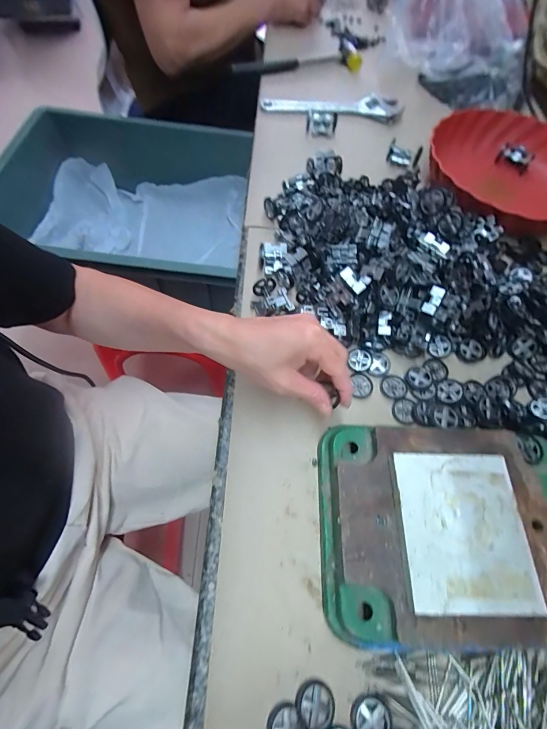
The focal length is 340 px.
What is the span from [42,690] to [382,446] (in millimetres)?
405

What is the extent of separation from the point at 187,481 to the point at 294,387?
0.865ft

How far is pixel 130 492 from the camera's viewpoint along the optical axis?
1.459ft

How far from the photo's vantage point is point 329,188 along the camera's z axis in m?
0.468

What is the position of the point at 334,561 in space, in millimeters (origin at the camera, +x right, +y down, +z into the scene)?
(49, 156, 267)

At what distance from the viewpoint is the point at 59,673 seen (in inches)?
13.47

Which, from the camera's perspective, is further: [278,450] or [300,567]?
[278,450]

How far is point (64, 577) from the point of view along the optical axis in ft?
1.224

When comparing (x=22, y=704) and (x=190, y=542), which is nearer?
(x=22, y=704)

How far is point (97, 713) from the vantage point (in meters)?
0.350

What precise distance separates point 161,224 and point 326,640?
79.8 centimetres

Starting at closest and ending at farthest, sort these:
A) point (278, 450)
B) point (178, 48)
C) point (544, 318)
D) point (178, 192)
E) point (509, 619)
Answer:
point (509, 619) < point (278, 450) < point (544, 318) < point (178, 48) < point (178, 192)

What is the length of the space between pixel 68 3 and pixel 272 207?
2498 mm

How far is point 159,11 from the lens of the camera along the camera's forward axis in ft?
1.882

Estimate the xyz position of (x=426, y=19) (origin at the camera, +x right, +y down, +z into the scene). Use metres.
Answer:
(0.266, -0.599, 0.587)

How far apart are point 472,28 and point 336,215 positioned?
1.582 feet

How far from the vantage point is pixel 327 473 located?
30.0 centimetres

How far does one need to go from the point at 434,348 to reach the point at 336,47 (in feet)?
2.201

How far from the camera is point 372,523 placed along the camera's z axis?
262mm

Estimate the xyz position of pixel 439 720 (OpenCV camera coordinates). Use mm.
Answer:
(117, 251, 238)

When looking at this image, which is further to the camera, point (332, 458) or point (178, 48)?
point (178, 48)

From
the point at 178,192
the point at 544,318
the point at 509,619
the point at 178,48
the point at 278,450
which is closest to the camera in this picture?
the point at 509,619

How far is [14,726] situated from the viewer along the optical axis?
13.50 inches
